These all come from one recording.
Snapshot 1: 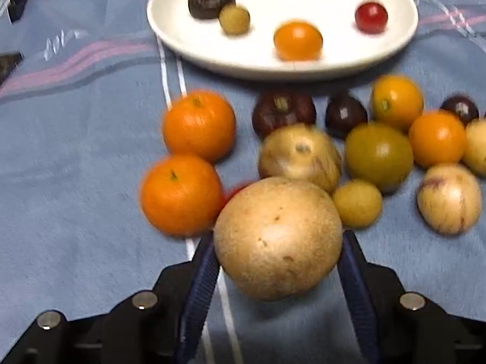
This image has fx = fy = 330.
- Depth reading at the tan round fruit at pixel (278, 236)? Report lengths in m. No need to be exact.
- 0.10 m.
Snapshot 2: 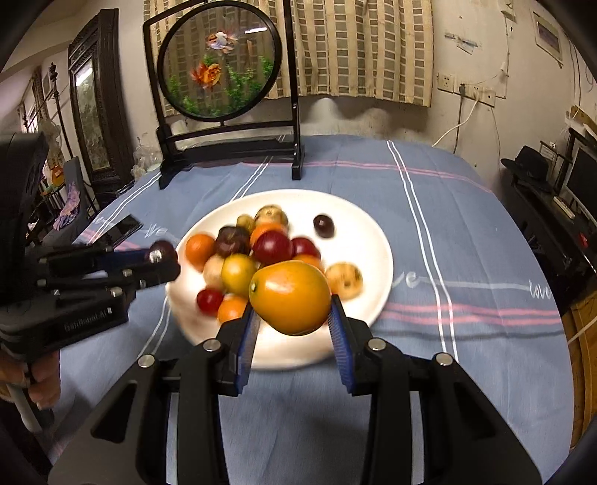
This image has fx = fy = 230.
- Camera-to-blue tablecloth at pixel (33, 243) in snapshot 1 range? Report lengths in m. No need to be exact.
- 0.16 m.
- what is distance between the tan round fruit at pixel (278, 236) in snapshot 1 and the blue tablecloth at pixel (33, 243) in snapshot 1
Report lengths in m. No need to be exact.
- 0.17 m.
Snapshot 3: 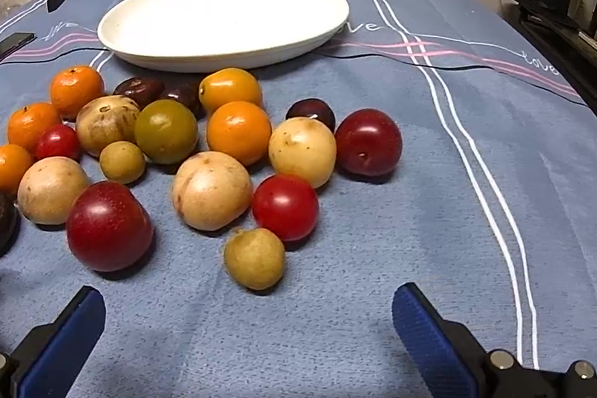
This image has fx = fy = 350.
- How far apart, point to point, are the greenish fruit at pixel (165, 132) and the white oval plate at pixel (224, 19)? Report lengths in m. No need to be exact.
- 0.23 m.
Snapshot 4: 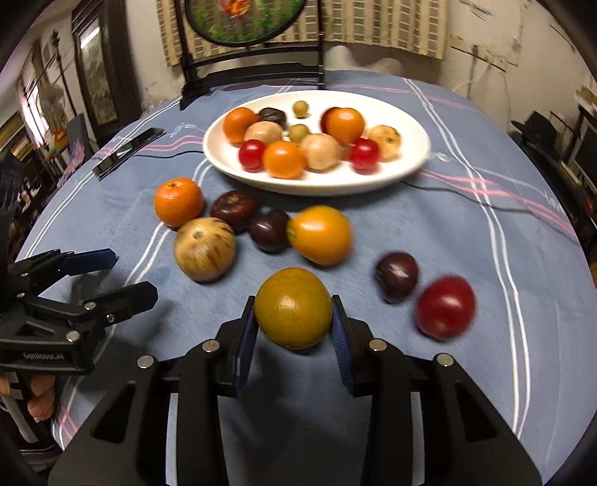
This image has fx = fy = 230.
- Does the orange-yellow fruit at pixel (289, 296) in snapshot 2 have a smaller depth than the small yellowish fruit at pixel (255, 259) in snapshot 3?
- Yes.
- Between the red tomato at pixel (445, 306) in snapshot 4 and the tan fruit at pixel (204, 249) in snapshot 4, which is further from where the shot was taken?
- The tan fruit.
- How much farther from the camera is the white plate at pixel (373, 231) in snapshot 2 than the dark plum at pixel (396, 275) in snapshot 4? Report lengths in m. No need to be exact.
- 0.14 m.
